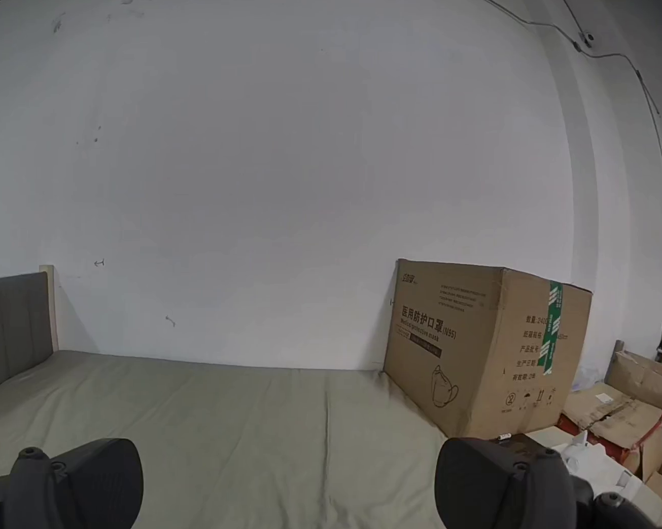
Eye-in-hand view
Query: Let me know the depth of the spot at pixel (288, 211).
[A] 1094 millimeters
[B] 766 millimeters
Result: A
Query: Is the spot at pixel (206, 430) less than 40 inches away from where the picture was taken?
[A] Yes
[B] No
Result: A
